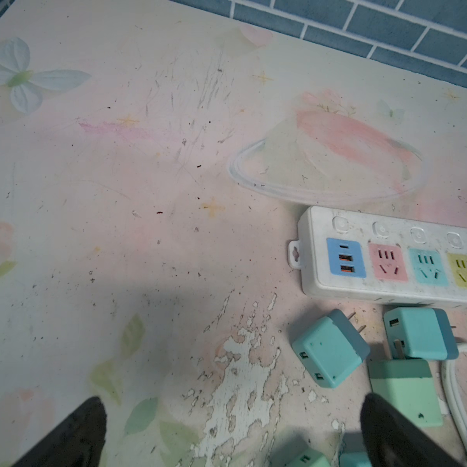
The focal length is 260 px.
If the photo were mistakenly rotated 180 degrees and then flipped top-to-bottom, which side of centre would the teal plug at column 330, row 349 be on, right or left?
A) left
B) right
A

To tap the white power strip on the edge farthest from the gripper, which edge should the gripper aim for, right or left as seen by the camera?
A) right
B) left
A

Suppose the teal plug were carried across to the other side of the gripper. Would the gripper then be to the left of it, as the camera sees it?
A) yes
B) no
B

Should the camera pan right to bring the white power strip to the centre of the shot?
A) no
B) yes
B

